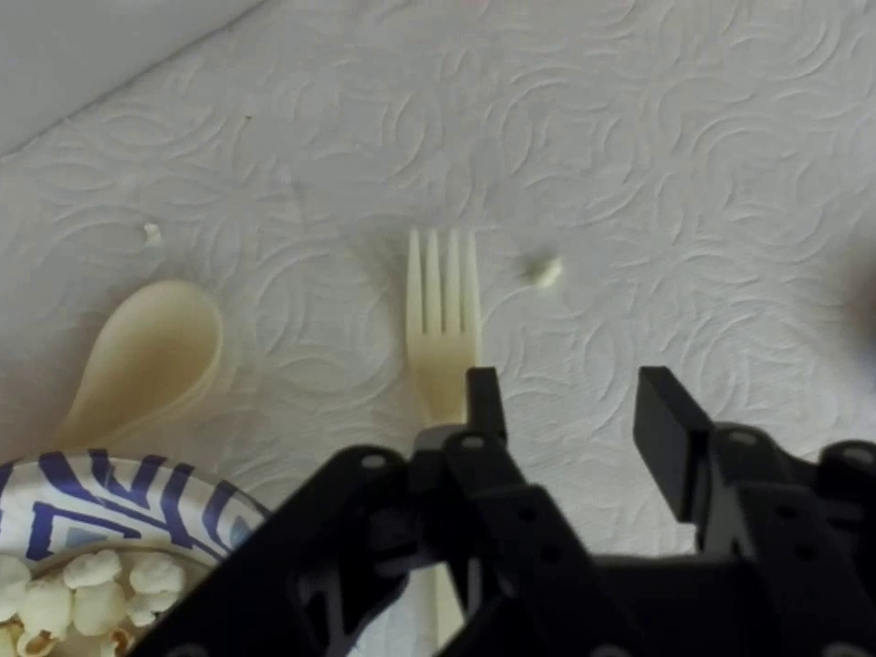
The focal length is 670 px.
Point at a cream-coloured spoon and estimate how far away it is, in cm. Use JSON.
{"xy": [151, 366], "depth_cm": 20.9}
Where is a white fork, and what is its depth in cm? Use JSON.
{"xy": [443, 331], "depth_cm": 22.3}
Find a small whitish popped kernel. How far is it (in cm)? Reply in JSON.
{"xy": [91, 568], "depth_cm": 18.8}
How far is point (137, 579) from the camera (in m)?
0.19
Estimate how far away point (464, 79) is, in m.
0.24
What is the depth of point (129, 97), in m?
0.23
